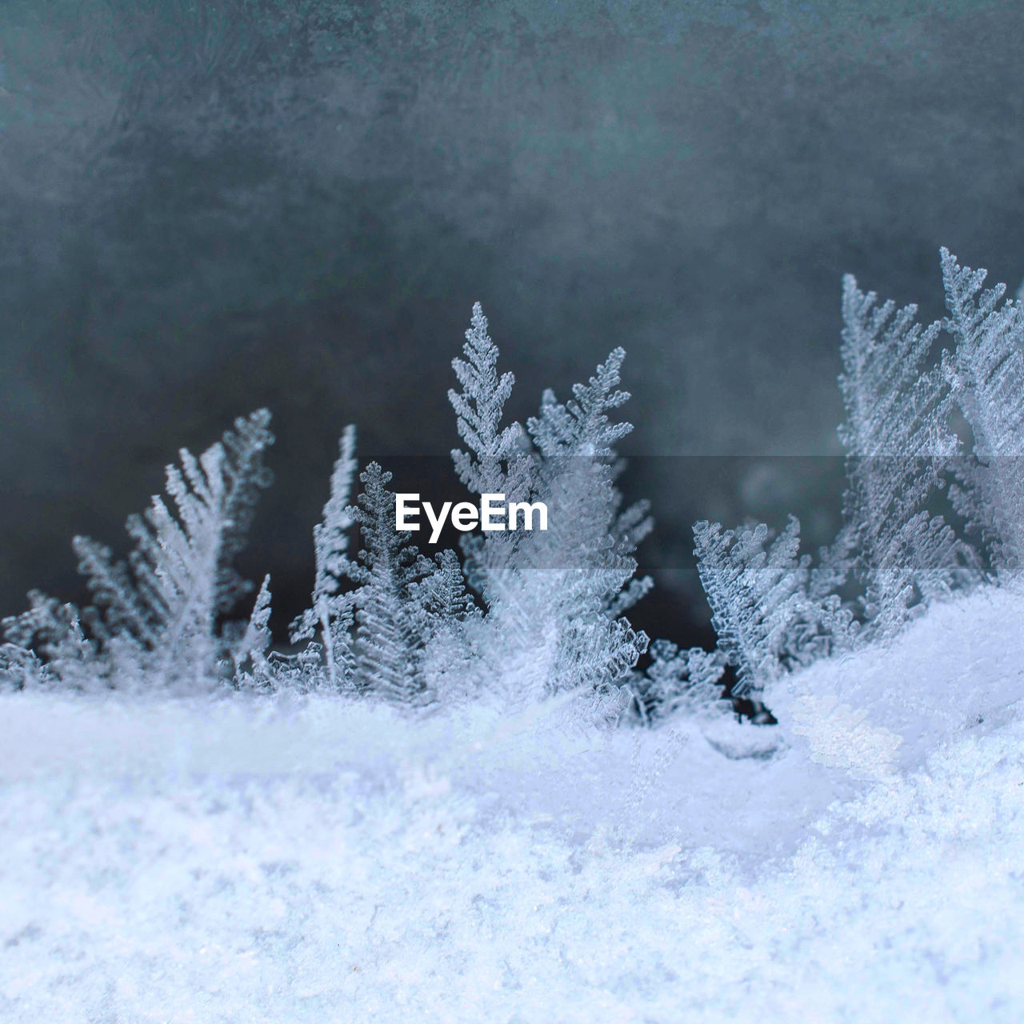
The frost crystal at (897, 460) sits 4 centimetres from the camera.
